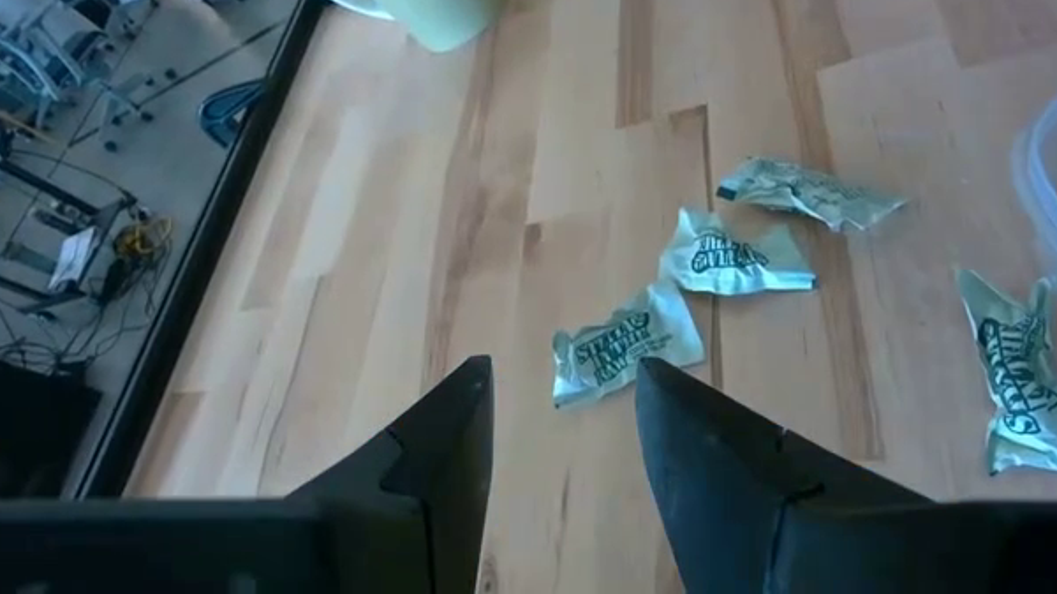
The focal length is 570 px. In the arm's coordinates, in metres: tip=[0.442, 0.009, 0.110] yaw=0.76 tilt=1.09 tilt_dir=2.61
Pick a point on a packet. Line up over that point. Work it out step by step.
Packet: pixel (647, 328)
Spot straight below the gripper: (697, 514)
Error right in the picture ≈ -0.003 m
Error up in the picture ≈ 0.064 m
Picture right, in the arm's axes = (cos(yaw), sin(yaw)) = (cos(0.76), sin(0.76)) = (0.725, 0.689)
Picture up, in the arm's axes = (-sin(yaw), cos(yaw)) = (-0.689, 0.725)
Move = error right * picture right + error up * picture up = -0.003 * (0.725, 0.689) + 0.064 * (-0.689, 0.725) = (-0.046, 0.044) m
New position = tip + move = (0.442, 0.009) + (-0.046, 0.044) = (0.396, 0.053) m
Distance to move = sqrt((-0.046)^2 + 0.044^2) = 0.064 m
Lined up already (within 0.02 m)? 0.064 >= 0.02, so no
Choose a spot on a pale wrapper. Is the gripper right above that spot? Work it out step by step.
Pale wrapper: pixel (1031, 423)
Spot straight below the gripper: (697, 514)
Error right in the picture ≈ 0.087 m
Error up in the picture ≈ 0.006 m
Picture right, in the arm's axes = (cos(yaw), sin(yaw)) = (cos(0.76), sin(0.76)) = (0.725, 0.689)
Picture up, in the arm's axes = (-sin(yaw), cos(yaw)) = (-0.689, 0.725)
Move = error right * picture right + error up * picture up = 0.087 * (0.725, 0.689) + 0.006 * (-0.689, 0.725) = (0.059, 0.064) m
New position = tip + move = (0.442, 0.009) + (0.059, 0.064) = (0.501, 0.073) m
Distance to move = sqrt(0.059^2 + 0.064^2) = 0.087 m
Lined up (within 0.02 m)? 0.087 >= 0.02, so no
